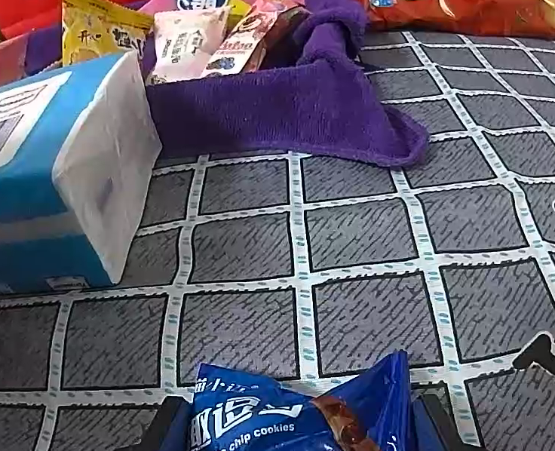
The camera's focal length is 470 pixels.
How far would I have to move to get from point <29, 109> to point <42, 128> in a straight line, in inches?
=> 0.8in
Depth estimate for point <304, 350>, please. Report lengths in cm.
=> 13.2cm
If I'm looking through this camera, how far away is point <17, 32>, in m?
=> 0.391m
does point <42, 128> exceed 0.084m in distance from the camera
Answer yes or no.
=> yes
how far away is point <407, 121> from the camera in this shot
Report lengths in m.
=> 0.200m
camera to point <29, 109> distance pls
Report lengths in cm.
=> 15.5cm
